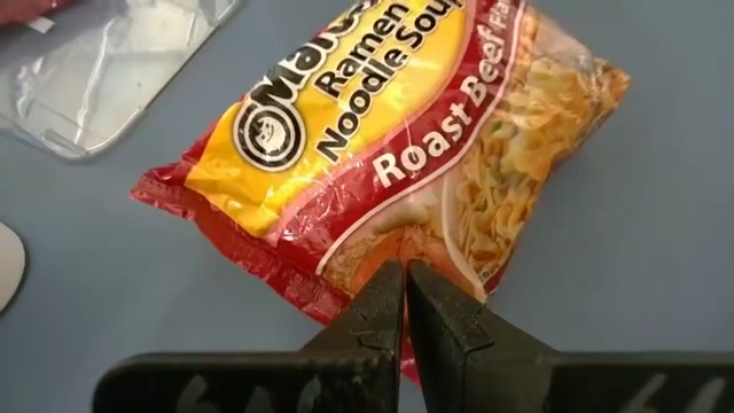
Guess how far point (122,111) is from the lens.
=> Somewhere near 187mm.
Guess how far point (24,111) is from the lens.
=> Somewhere near 196mm.
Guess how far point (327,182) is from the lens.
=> Somewhere near 104mm.
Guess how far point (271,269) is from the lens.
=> Somewhere near 113mm.
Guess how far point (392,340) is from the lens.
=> Somewhere near 62mm.
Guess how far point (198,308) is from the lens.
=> Somewhere near 146mm.
